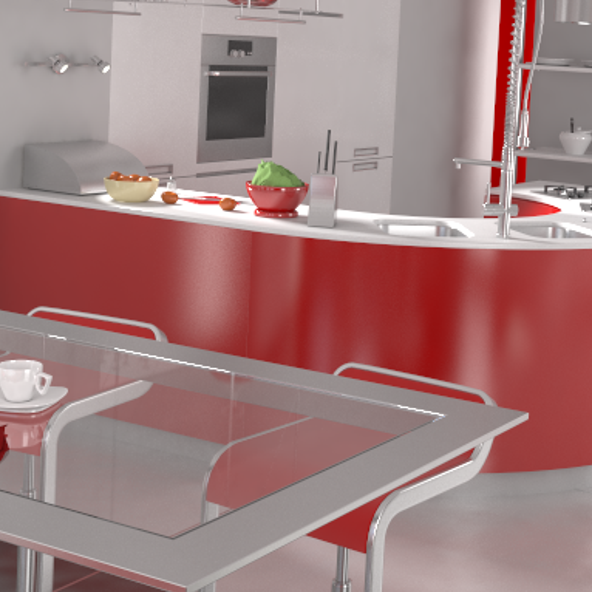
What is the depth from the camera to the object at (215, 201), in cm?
527.0
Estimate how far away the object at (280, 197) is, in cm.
496.3
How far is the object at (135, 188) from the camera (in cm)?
515.7
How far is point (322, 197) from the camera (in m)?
4.743
